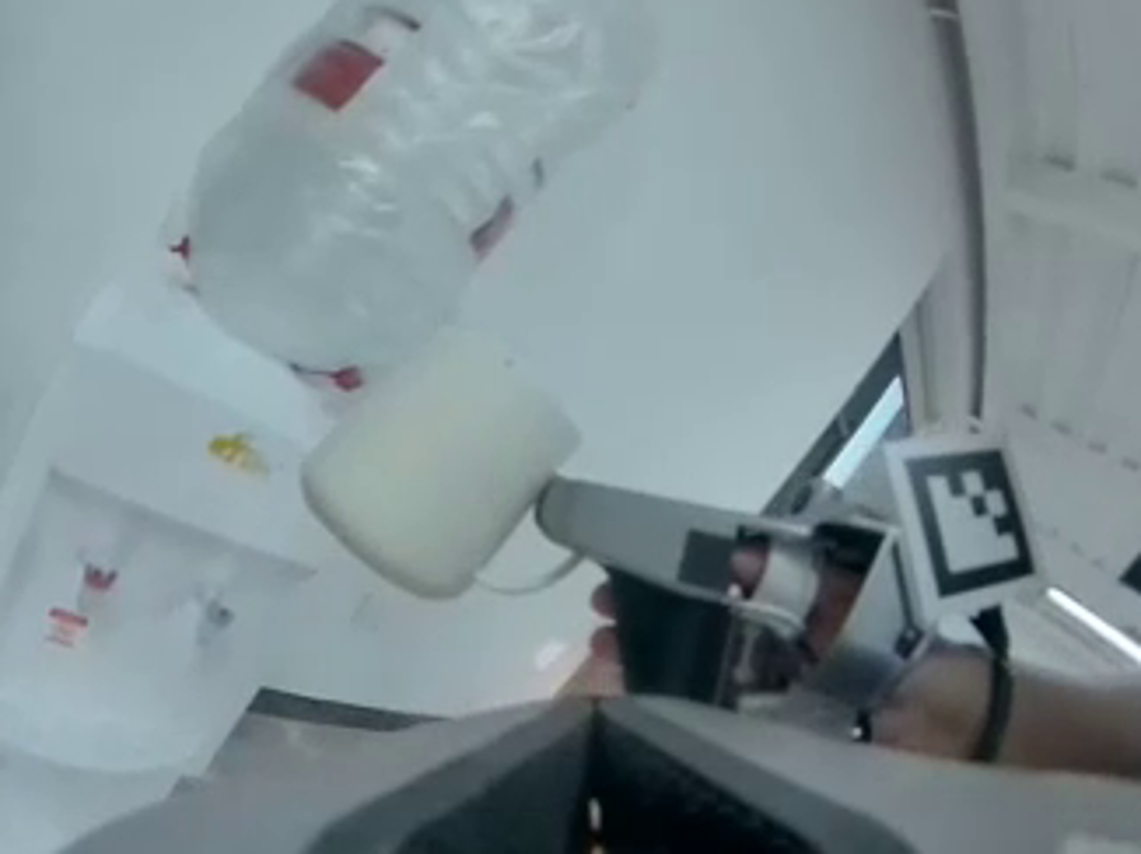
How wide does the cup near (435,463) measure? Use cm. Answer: 7.9
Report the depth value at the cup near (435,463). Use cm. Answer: 18.9
